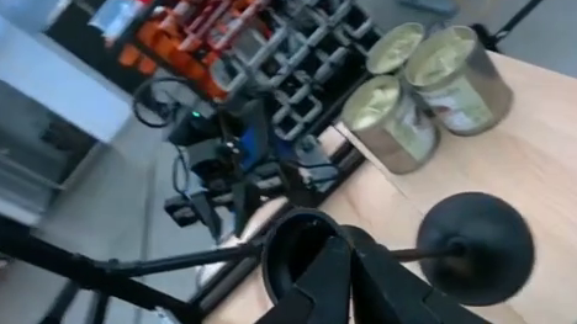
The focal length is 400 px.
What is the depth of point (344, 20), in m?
2.33
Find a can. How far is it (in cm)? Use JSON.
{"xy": [451, 74], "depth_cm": 38.0}
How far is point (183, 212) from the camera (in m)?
0.60
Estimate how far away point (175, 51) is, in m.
2.46
